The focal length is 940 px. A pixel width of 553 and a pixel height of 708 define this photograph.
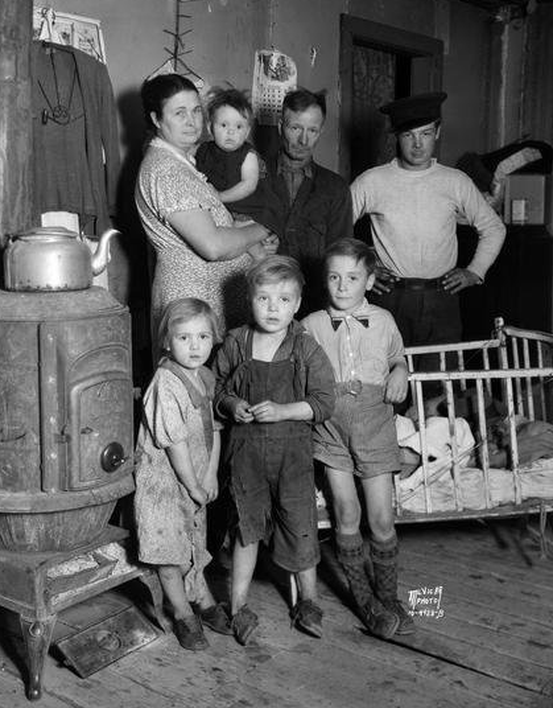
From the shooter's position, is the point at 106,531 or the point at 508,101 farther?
the point at 508,101

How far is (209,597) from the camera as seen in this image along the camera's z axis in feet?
10.8

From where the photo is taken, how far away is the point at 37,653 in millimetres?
2761

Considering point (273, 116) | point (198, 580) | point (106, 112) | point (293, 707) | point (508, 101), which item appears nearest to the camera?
point (293, 707)

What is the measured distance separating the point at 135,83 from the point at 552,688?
3041 millimetres

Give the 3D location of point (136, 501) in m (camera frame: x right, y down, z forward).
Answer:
(-0.46, 0.48, 3.07)

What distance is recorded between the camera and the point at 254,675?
2924 mm

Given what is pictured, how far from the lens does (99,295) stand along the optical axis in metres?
2.88

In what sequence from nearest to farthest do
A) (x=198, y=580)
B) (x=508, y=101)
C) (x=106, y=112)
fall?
(x=198, y=580) → (x=106, y=112) → (x=508, y=101)

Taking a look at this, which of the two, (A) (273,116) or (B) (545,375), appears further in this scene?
(A) (273,116)

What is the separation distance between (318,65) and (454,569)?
2.98 m

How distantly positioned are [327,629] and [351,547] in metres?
0.29

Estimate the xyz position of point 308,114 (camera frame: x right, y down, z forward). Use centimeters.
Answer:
(13, -95, 371)

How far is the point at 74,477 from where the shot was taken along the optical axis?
2.78 meters

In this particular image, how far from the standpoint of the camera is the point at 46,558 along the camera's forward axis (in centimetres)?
283

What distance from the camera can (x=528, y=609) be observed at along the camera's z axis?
3.39m

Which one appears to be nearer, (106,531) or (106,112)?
(106,531)

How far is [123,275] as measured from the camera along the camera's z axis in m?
4.30

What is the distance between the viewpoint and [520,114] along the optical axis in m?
7.07

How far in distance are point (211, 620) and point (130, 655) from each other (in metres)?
0.31

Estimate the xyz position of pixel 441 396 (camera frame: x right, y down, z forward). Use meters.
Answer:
(0.71, 0.19, 4.06)

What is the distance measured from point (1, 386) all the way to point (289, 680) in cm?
125

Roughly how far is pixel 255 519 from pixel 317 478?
396 millimetres
